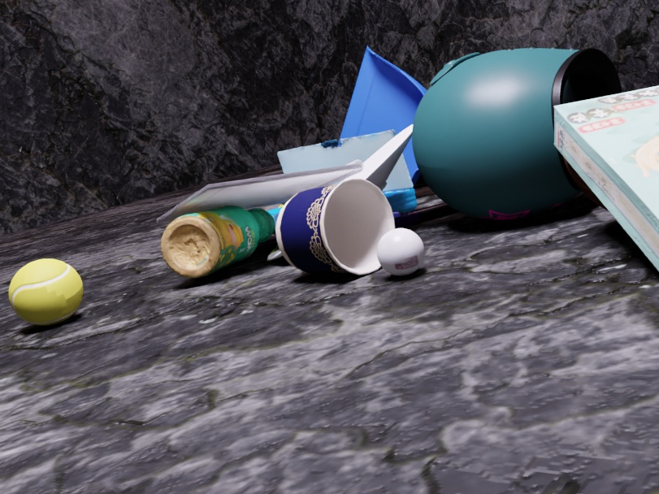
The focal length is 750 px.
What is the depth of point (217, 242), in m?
0.838
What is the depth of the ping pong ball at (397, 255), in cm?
62.7
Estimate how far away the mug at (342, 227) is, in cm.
70.2
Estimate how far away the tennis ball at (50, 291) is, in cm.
73.2
